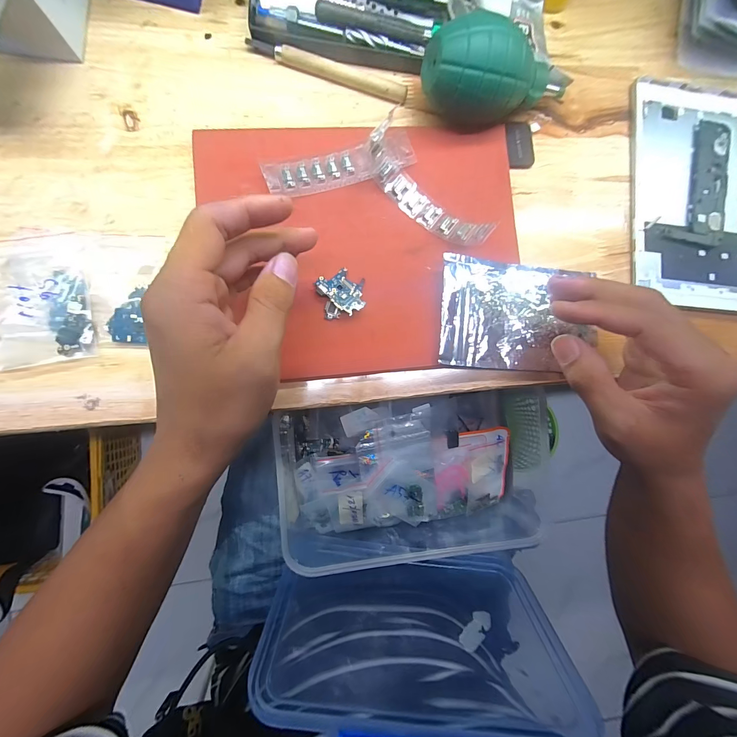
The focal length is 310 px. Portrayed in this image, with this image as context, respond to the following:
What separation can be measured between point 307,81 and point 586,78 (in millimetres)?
246

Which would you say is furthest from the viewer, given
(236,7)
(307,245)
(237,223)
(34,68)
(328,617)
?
(328,617)

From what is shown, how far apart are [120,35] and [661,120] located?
1.508ft

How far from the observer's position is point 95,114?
0.234m

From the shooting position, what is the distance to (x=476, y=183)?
0.262 meters

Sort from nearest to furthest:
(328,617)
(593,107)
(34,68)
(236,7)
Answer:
(34,68) → (236,7) → (593,107) → (328,617)

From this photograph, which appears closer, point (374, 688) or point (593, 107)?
point (593, 107)

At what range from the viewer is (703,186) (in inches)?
10.94

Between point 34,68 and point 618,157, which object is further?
point 618,157

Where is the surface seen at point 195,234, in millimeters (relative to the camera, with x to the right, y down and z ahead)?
(-78, -60, 141)

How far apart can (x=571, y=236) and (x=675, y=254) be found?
9.3cm

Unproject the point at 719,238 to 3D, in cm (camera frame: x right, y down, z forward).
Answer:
(30.6, -11.3, 27.4)

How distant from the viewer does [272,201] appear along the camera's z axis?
16.1 centimetres

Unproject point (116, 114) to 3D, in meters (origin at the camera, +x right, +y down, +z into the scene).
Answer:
(-0.189, -0.190, 0.235)

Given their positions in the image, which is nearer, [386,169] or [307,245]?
[307,245]

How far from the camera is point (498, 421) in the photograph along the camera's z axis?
0.359m

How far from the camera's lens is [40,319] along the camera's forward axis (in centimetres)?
21.6

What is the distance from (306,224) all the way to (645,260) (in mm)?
289

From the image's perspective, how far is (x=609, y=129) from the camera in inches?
11.00

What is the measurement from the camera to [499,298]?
249mm

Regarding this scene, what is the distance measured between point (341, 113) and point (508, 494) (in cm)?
41.7

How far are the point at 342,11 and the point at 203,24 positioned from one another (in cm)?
11.1

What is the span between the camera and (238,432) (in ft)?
0.518
